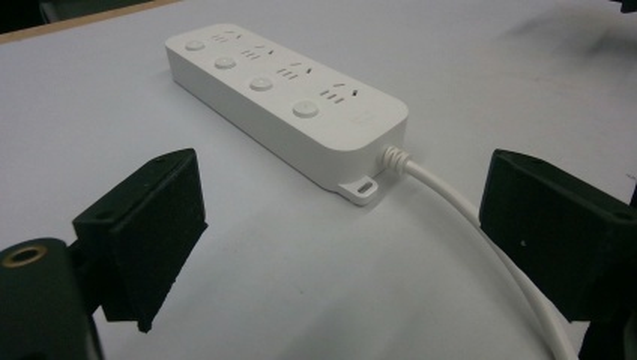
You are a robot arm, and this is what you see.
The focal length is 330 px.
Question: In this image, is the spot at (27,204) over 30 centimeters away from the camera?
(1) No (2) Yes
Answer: 1

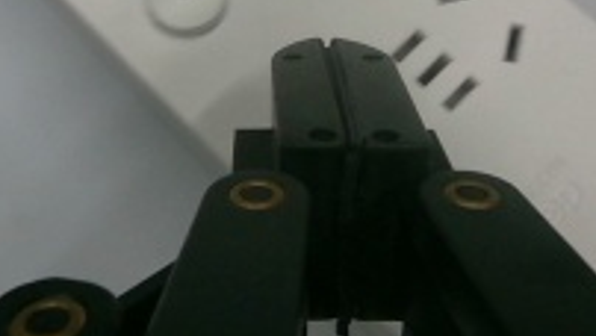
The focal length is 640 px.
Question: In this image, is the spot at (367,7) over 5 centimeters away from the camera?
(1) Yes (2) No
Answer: 1

